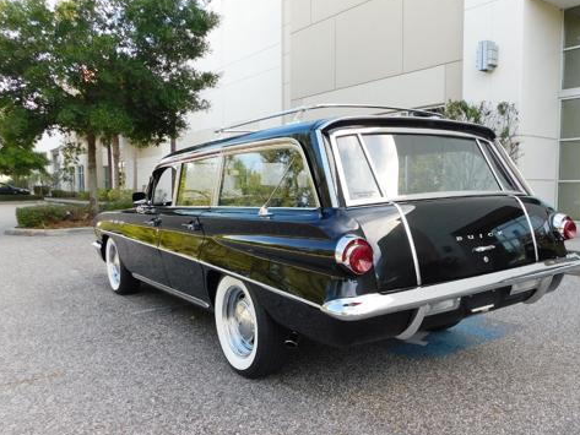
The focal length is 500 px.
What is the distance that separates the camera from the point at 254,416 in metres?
2.96

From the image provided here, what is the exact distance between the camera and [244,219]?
140 inches

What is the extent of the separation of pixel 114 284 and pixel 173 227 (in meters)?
2.45

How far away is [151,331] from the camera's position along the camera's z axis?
15.8 ft

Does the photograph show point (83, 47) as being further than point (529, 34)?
Yes

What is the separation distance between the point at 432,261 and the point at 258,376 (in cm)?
147

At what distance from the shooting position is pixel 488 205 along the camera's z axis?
328 cm

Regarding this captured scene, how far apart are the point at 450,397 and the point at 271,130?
2.15 metres

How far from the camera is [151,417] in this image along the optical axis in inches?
119

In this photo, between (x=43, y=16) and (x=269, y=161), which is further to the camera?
(x=43, y=16)

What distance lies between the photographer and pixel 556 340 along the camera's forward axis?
13.4 ft

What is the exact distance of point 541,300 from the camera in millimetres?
5316

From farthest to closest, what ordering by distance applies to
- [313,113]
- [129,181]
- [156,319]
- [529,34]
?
[129,181], [313,113], [529,34], [156,319]

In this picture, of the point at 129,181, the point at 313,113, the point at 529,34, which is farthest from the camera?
the point at 129,181

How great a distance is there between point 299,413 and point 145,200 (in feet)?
11.7

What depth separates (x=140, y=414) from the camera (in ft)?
10.1

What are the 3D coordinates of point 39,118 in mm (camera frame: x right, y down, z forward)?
(-7140, -2822, 15239)

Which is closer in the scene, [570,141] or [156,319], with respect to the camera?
[156,319]

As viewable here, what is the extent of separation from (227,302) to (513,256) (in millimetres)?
2100

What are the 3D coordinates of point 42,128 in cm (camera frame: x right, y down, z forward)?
(-726, -261, 1564)

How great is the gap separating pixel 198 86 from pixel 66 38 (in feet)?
12.3

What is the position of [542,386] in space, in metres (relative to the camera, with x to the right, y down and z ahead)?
(1.67, 1.12, 3.16)

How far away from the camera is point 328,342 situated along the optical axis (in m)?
2.84
